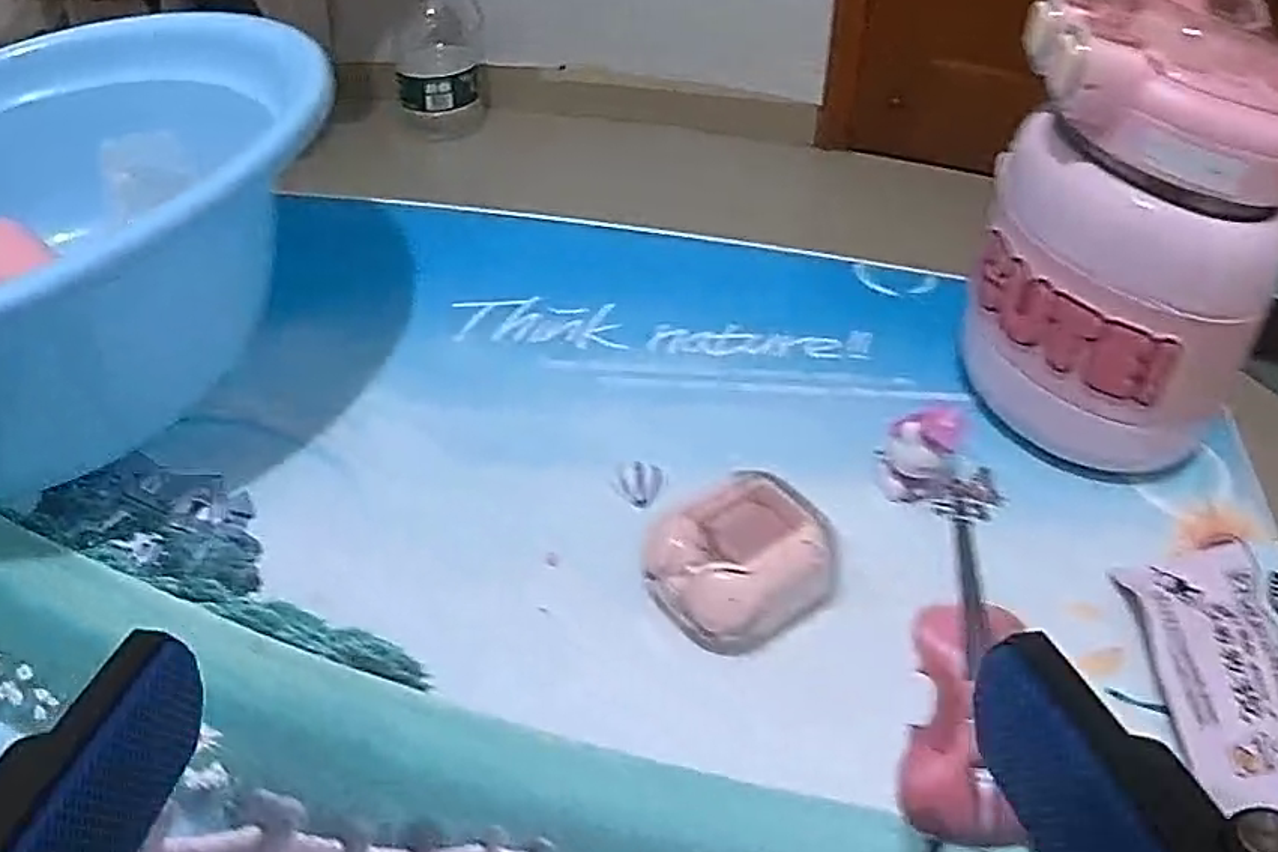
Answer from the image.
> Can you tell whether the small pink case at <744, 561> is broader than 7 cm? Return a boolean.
False
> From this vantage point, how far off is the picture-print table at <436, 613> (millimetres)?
Approximately 235 mm
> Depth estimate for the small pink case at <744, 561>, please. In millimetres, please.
Approximately 218 mm
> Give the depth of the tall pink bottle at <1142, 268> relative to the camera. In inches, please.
Approximately 8.9 in
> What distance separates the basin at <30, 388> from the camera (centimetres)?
Approximately 21.2 cm
